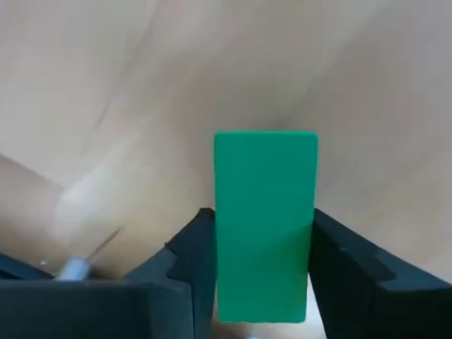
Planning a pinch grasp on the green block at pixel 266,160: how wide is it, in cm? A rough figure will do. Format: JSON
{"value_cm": 3}
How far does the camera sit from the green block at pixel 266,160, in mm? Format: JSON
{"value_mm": 85}
